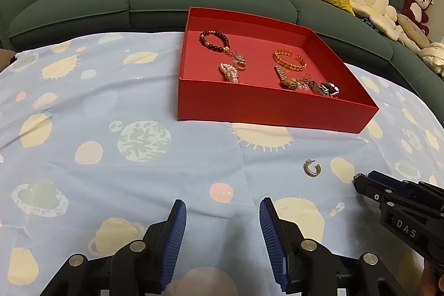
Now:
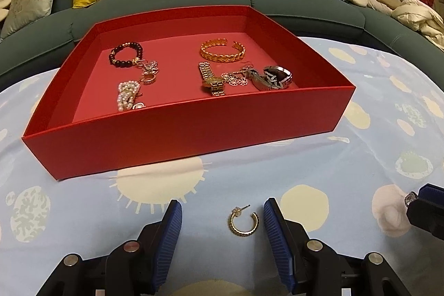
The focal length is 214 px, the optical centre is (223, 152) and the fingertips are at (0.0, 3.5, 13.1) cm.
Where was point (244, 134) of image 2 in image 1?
[307, 120]
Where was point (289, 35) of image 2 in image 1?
[341, 63]
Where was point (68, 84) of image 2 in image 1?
[185, 51]
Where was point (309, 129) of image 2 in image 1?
[345, 128]
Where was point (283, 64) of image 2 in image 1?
[333, 82]
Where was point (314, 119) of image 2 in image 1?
[349, 122]
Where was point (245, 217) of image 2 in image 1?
[313, 166]
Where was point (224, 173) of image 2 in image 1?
[301, 140]
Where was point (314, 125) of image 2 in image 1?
[348, 126]
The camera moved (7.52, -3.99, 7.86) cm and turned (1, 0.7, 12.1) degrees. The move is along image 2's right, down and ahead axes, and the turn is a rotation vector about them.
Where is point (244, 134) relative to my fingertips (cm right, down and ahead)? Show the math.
Same point in image 1: (307, 120)
Lens distortion: too large to triangulate
Estimated depth ≈ 14.3 cm
Right of the camera = (x − centre x) × depth / focal length = (244 − 223) × 14.3 / 214 = 1.4 cm
Down from the camera = (y − centre y) × depth / focal length = (134 − 152) × 14.3 / 214 = -1.2 cm
From the fingertips = (right, down, depth) − fingertips = (1.4, -1.2, 14.3) − (0.0, 3.5, 13.1) = (1.4, -4.7, 1.2) cm
If I closed now, would that point be between the fingertips? no
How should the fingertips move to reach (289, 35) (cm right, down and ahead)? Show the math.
Same point in image 1: (341, 63)
Lens distortion: too large to triangulate
Estimated depth ≈ 20.2 cm
Right of the camera ≈ 7.3 cm
Down from the camera ≈ -12.9 cm
From the fingertips = (right, down, depth) − fingertips = (7.3, -12.9, 20.2) − (0.0, 3.5, 13.1) = (7.3, -16.4, 7.1) cm
If I closed now, would that point be between the fingertips? no
